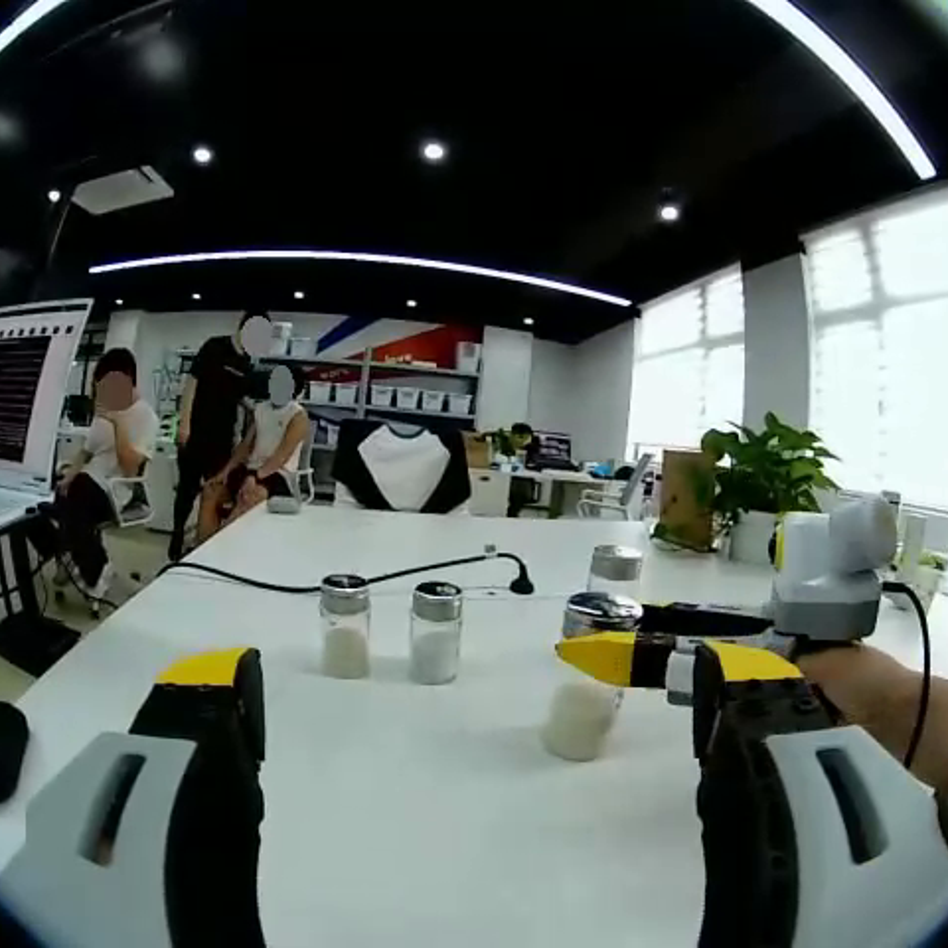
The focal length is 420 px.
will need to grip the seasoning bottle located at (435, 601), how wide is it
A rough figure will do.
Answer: 4 cm
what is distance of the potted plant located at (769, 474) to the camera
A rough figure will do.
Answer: 76 cm
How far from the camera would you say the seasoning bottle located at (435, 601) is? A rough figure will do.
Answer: 33 cm
